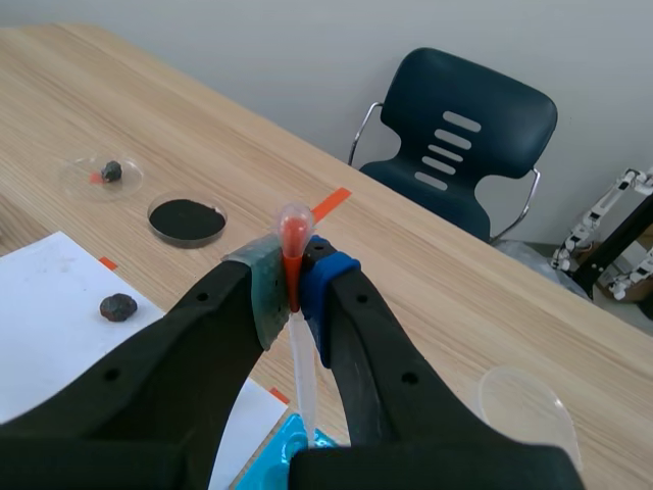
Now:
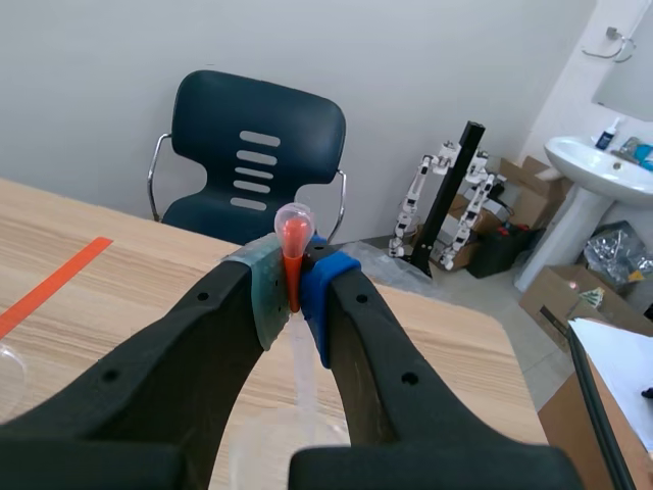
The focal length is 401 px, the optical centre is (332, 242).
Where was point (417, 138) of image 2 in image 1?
[626, 148]
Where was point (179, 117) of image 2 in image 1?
[394, 89]
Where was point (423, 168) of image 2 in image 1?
[623, 183]
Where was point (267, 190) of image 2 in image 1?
[452, 172]
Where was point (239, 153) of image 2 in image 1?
[437, 132]
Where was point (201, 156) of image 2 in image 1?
[401, 128]
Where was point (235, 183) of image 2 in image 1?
[423, 158]
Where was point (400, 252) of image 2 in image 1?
[565, 265]
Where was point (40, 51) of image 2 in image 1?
[299, 17]
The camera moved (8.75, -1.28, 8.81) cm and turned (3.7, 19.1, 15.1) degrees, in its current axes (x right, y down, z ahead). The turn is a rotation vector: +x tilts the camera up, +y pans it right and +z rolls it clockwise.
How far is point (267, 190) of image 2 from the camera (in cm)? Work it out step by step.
In image 1: (452, 172)
Lens distortion: small
With the camera's turn undone = (452, 172) rotated by (-3.7, -19.1, -15.1) degrees = (298, 190)
Disparity in x = 298 - 267 = 31 px
Pixels from centre = 298 - 332 = -34 px
Depth = (focal length × move right - pixels from centre × move ahead) / disparity = (401 × 8.75 - (-34) × 8.81) / 31 = (3508.75 - (-299.54)) / 31 = 3808.29 / 31 = 122.8 cm
